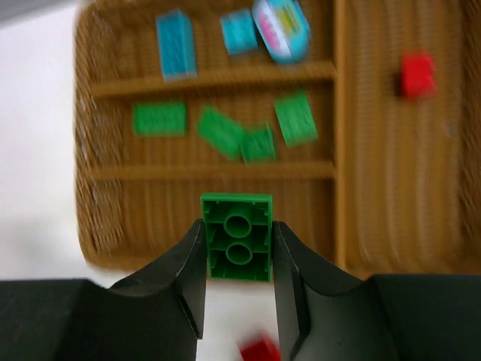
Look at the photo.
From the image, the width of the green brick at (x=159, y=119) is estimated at 36 mm.
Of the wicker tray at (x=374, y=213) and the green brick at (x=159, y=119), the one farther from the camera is the green brick.
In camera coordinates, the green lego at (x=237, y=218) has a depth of 141 mm.
